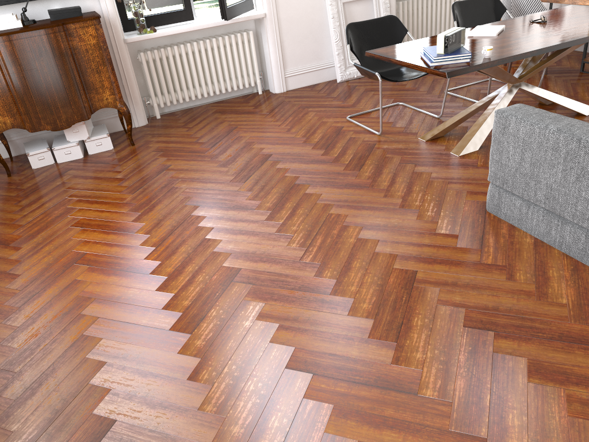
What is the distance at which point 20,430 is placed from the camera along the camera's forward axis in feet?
6.95

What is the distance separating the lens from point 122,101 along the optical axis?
191 inches

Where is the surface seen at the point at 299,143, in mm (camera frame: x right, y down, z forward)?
(49, -795, 4583)

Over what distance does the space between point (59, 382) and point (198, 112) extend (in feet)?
13.2

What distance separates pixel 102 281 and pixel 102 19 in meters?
3.22

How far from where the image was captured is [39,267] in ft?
10.6

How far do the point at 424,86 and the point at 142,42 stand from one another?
3.15 m

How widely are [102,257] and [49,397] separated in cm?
116

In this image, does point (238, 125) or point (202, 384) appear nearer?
point (202, 384)

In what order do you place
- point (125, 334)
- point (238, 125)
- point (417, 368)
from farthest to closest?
1. point (238, 125)
2. point (125, 334)
3. point (417, 368)

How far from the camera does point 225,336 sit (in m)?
2.47

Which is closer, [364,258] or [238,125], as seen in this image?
[364,258]

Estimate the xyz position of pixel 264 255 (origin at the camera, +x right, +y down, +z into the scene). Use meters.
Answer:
(-0.18, 0.14, 3.06)

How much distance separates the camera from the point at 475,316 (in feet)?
7.83

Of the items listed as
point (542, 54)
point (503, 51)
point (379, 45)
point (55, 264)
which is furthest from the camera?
point (379, 45)

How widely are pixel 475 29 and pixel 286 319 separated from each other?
10.2ft

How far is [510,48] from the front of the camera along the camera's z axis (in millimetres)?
3602

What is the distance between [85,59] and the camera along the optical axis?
4555 mm

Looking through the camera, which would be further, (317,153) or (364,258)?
(317,153)

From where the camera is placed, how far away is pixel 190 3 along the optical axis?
5.54m

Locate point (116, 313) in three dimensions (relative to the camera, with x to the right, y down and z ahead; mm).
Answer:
(-955, 435, 2736)

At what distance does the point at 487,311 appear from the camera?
7.89 feet

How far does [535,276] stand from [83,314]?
238 centimetres
